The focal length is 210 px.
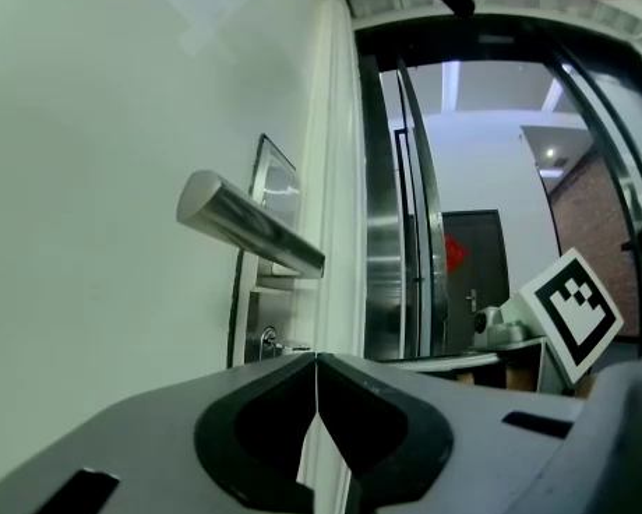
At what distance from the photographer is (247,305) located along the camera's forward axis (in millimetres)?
164

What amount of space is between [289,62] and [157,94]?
0.838 ft

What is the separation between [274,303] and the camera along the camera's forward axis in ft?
0.634

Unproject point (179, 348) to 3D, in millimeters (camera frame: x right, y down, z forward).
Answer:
(-92, 60, 115)

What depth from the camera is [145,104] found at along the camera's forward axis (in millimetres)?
89

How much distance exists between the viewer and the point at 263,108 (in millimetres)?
200

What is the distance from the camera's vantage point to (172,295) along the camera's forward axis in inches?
4.50

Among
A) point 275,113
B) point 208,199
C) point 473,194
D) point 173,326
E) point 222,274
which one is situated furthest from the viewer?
point 473,194

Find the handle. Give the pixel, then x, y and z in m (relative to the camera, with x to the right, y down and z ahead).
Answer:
(251, 225), at (-0.029, -0.013, 0.086)

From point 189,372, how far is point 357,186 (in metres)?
0.344

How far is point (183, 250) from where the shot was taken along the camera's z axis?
12.3cm

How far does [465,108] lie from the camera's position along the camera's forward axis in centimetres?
353.9

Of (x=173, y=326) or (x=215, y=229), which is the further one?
(x=173, y=326)

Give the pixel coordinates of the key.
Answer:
[267,345]

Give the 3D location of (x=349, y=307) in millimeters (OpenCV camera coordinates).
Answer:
(41, 73, 296)

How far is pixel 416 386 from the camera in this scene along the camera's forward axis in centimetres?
7.0

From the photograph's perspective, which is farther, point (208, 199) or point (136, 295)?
point (136, 295)

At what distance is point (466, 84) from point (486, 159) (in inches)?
72.46

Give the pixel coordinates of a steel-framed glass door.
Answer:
(398, 246)

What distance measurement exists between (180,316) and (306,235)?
0.550 ft
